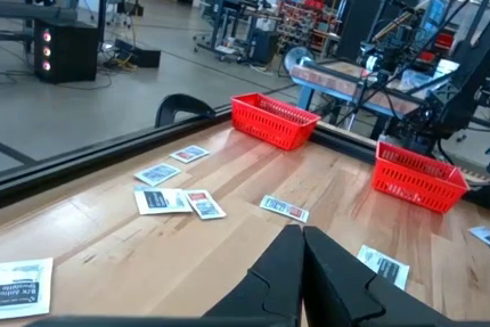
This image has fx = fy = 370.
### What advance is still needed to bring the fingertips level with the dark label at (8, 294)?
About 4.6 inches.

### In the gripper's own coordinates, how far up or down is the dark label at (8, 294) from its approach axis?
Down 4.2 inches.

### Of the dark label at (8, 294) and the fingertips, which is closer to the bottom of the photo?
The dark label at (8, 294).

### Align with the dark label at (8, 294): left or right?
Left.

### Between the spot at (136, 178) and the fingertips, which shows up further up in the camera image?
The spot at (136, 178).

